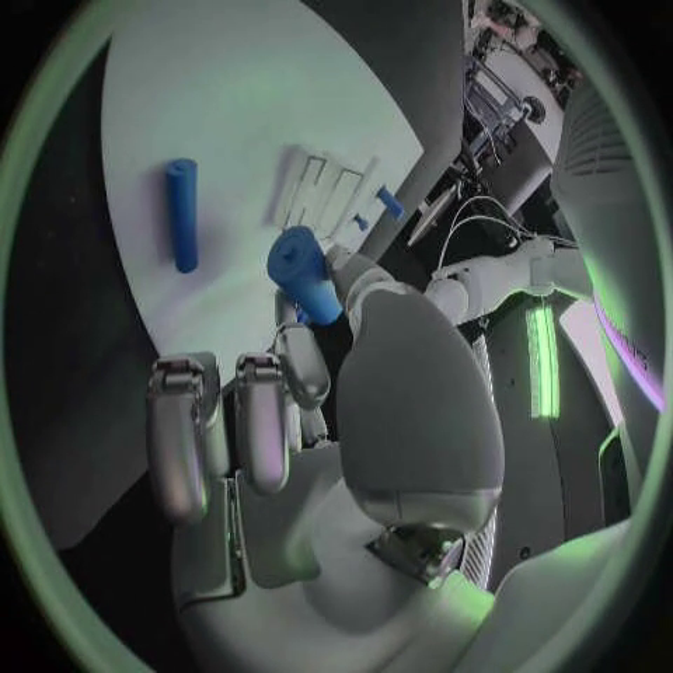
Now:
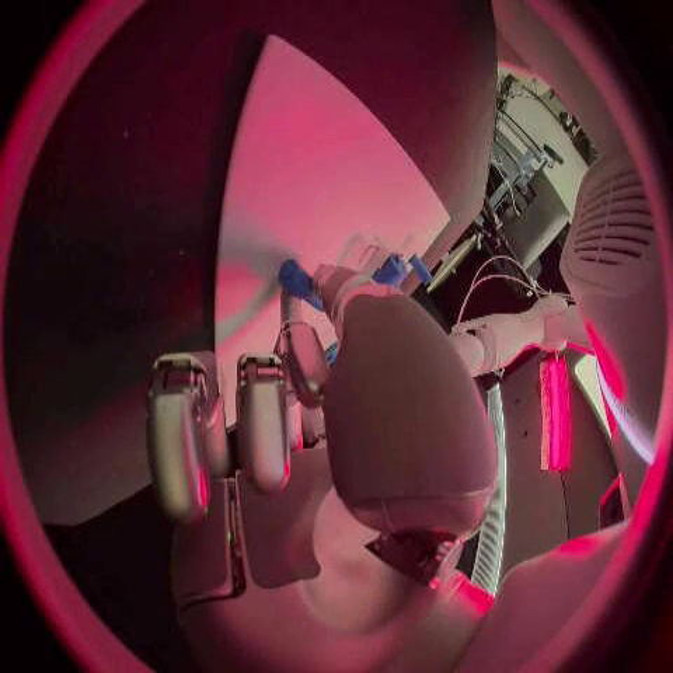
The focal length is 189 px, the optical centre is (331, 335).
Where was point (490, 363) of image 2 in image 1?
[474, 311]
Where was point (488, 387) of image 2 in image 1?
[474, 338]
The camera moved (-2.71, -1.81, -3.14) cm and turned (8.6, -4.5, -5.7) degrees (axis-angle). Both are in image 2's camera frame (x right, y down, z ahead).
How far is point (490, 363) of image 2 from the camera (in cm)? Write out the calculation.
Same point in image 1: (474, 311)
Lens distortion: too large to triangulate
Estimated depth ≈ 33.8 cm
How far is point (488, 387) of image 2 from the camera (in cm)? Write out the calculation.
Same point in image 1: (474, 338)
Lens distortion: too large to triangulate
Estimated depth ≈ 246.3 cm
